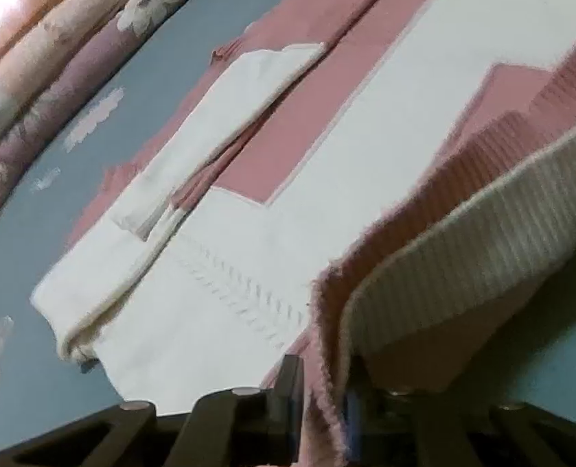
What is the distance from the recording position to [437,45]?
12.82 inches

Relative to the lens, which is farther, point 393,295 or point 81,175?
point 81,175

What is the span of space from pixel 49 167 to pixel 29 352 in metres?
0.493

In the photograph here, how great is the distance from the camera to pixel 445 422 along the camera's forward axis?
0.289ft

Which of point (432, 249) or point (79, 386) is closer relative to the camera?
point (432, 249)

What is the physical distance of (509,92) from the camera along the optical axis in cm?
25.5

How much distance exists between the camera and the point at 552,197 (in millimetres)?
142

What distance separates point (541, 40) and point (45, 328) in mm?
471

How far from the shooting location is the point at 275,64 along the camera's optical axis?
44.3cm

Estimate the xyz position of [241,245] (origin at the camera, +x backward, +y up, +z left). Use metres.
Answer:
(-0.321, -0.007, 0.029)

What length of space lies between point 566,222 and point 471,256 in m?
0.038

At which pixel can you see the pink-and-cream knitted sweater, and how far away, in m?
(396, 60), 0.345 m

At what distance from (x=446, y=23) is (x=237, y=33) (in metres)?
0.350

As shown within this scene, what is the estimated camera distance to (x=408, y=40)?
350mm

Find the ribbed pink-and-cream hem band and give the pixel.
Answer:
(535,142)

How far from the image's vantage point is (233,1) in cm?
75.0

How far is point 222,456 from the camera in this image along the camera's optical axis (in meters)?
0.078

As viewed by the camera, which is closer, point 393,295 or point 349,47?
point 393,295

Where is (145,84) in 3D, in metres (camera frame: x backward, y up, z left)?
(-0.749, 0.230, 0.222)
